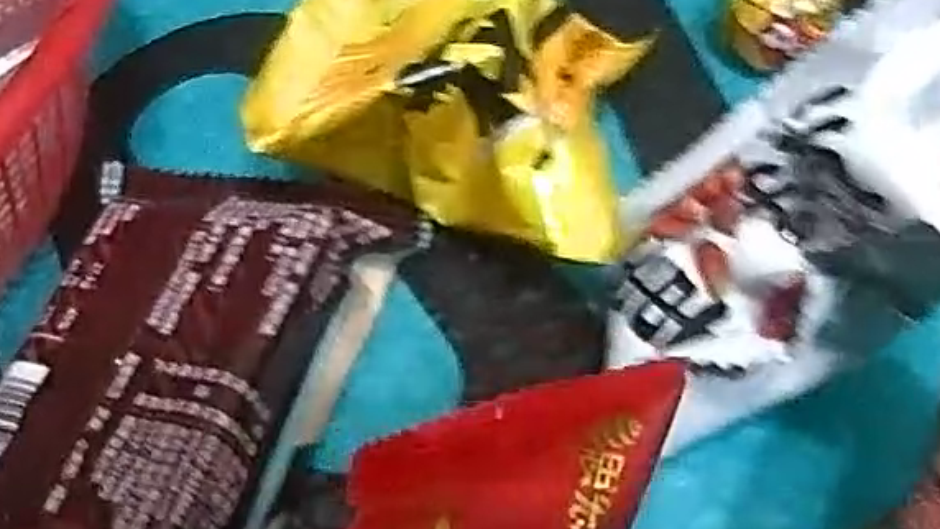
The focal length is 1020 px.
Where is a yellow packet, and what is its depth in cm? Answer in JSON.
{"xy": [462, 101], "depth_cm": 16.4}
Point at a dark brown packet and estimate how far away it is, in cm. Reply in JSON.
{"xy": [166, 429], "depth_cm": 14.2}
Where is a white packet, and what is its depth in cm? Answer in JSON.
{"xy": [807, 216], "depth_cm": 12.4}
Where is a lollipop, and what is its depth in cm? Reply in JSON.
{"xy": [766, 10], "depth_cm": 18.9}
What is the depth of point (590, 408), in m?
0.12
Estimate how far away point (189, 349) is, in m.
0.15
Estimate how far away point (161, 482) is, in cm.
13.7
